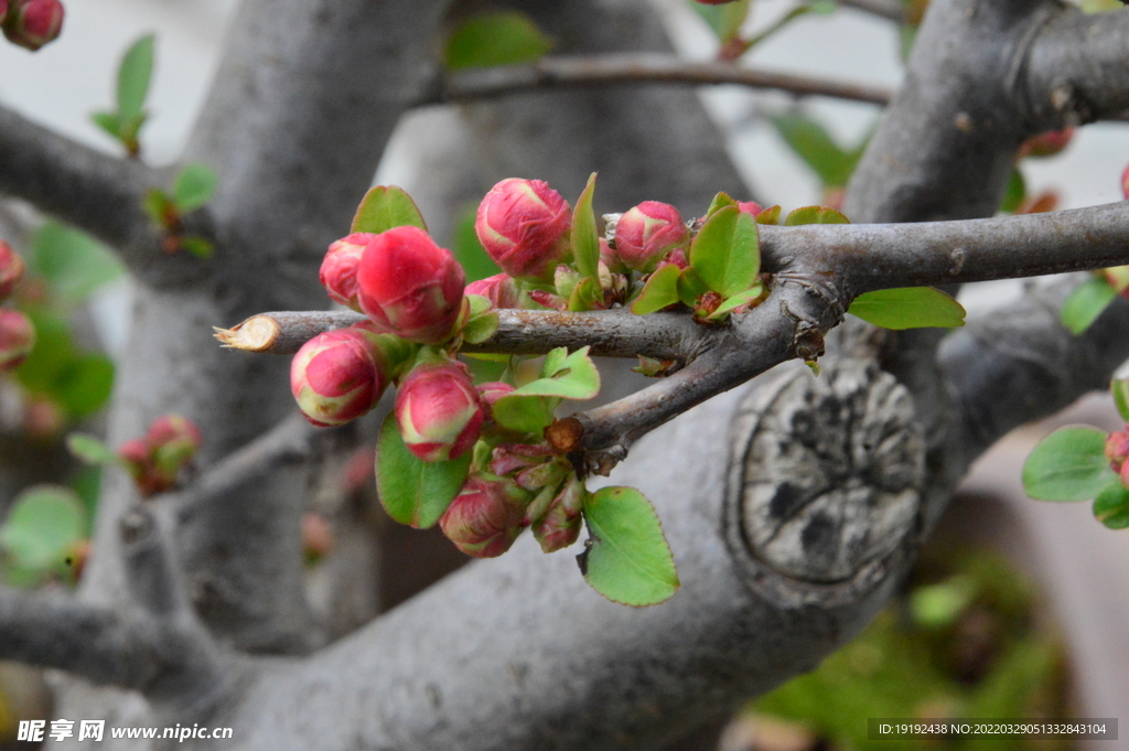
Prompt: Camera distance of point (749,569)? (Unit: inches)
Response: That's 6.2 inches.

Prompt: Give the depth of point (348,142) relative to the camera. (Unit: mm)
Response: The camera is 215 millimetres from point (348,142).

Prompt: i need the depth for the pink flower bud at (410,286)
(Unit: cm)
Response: It's 10.4 centimetres away.

